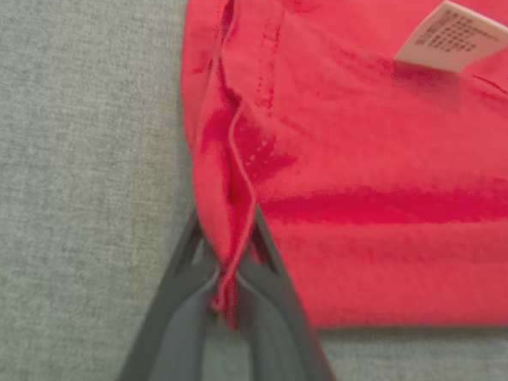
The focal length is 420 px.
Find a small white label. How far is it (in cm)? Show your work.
Position in the image: (456, 37)
Endpoints: (447, 71), (475, 12)
Size in the image = sqrt((475 - 447)^2 + (71 - 12)^2) = 65 px
Real size ≈ 2.3 cm
Depth = focal length * real size / size in the image = 420 * 2.3 / 65 = 14.9 cm
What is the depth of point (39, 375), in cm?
9.3
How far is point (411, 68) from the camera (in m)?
0.161
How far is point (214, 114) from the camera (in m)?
0.123
